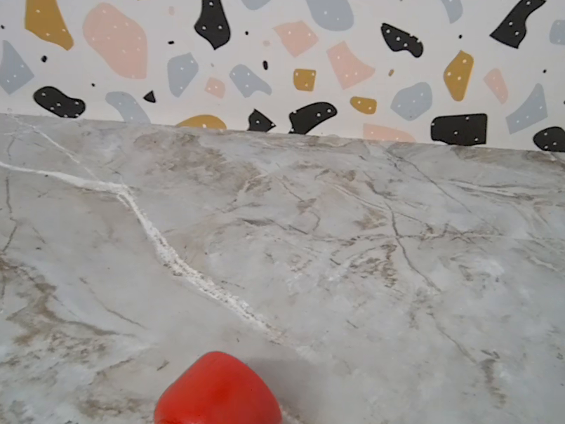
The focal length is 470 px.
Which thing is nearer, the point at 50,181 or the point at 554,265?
the point at 554,265

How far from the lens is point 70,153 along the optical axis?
16.68 inches

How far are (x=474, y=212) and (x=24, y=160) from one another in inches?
14.22

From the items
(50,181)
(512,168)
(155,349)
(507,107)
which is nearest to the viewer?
(155,349)

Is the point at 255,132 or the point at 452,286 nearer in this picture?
the point at 452,286

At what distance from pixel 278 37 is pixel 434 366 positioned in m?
0.33

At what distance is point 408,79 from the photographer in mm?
463

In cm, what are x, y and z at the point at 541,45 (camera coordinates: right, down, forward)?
(23.5, -13.6, 43.4)

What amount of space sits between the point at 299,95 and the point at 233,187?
0.14 m

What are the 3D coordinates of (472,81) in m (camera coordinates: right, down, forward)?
(0.181, -0.112, 0.456)

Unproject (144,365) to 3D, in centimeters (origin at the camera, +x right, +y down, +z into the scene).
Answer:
(-7.0, 7.4, 23.9)

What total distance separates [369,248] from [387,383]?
110 millimetres

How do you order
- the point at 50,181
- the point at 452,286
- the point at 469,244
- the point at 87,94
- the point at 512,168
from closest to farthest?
the point at 452,286 < the point at 469,244 < the point at 50,181 < the point at 512,168 < the point at 87,94

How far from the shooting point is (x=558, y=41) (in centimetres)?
43.0

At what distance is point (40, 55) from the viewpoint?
0.49m

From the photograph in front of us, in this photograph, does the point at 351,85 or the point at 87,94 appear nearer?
the point at 351,85

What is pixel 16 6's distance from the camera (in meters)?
0.48

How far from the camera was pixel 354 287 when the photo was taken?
11.40 inches

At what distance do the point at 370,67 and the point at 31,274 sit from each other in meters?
0.33

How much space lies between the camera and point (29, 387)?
0.749 feet

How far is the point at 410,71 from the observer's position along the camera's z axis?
46.0 centimetres

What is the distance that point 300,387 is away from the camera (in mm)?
226

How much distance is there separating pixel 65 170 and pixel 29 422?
0.747 feet
